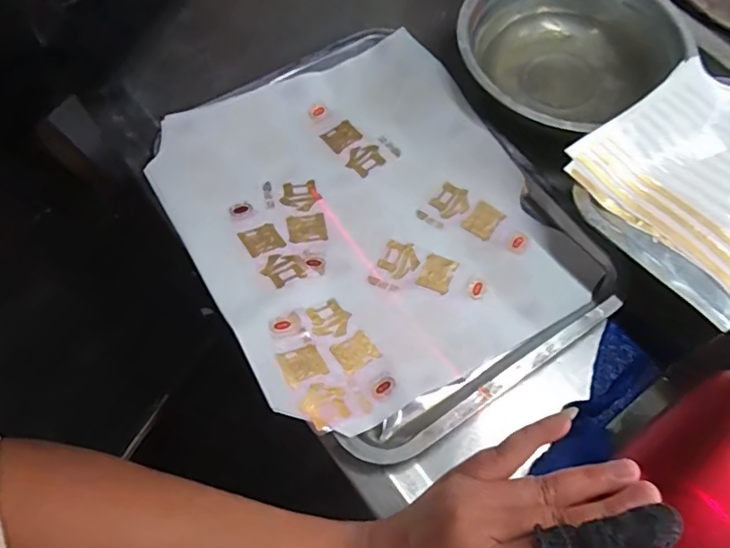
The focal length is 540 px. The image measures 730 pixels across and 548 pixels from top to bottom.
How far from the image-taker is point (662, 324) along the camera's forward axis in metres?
0.389

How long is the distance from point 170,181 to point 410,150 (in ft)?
0.655

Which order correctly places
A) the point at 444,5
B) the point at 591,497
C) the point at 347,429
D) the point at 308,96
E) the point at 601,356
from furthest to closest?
1. the point at 444,5
2. the point at 308,96
3. the point at 601,356
4. the point at 347,429
5. the point at 591,497

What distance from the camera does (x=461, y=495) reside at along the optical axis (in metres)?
0.256

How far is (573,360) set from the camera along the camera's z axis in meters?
0.399

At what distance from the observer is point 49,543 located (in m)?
0.268

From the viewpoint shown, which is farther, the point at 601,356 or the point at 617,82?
the point at 617,82

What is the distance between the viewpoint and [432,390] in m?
0.379

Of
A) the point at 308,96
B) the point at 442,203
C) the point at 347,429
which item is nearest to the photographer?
the point at 347,429

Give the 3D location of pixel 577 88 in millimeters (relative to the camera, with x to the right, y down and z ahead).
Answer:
(202, -174, 514)

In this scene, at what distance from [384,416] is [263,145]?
25.5 cm

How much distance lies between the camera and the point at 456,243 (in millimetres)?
442

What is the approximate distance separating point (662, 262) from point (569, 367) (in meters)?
0.099

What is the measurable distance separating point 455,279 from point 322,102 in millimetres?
210

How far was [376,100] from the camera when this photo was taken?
0.507 m

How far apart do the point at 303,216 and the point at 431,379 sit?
0.567ft

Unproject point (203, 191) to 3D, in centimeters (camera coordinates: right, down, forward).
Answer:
(-12.7, -6.4, 44.2)

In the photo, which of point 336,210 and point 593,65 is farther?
point 593,65

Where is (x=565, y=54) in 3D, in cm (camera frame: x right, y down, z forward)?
(19.2, -20.9, 52.3)

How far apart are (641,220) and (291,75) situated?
331 millimetres

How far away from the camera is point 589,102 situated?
50.8cm

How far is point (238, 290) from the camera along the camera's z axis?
0.395 m

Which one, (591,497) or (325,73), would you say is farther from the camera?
(325,73)
